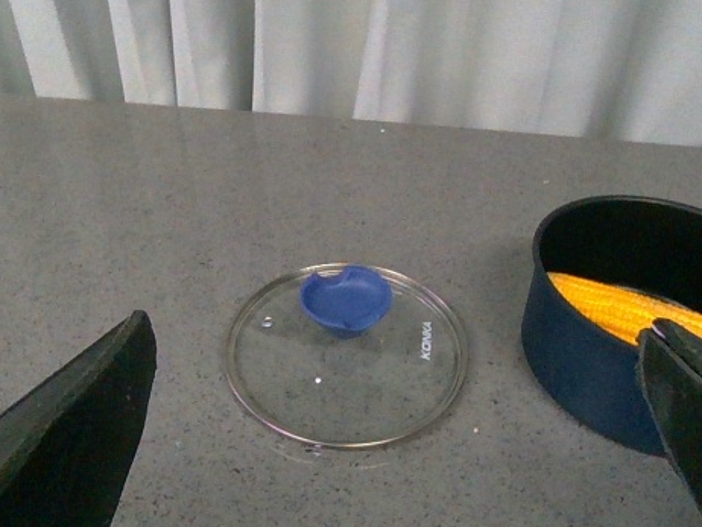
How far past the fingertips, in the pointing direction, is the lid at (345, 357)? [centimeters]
23.4 centimeters.
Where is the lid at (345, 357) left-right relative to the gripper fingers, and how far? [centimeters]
Left 0.2 centimeters.
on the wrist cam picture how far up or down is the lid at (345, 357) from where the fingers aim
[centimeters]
Down 22.8 centimeters.
